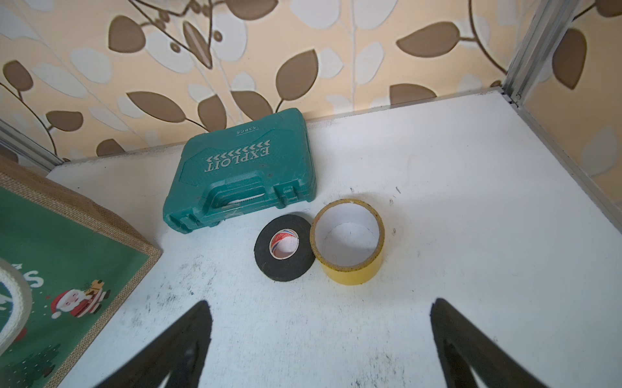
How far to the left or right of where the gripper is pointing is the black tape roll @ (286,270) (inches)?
It comes to 1.6 in left.
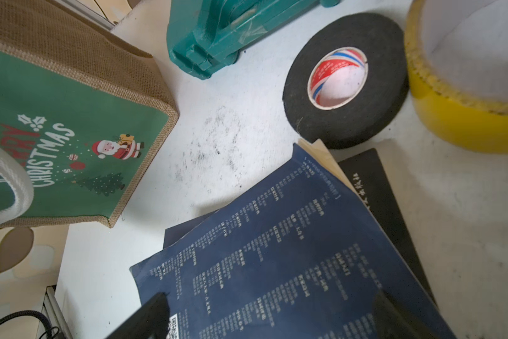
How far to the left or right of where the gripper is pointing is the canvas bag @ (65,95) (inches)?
It comes to 8.7 in left.
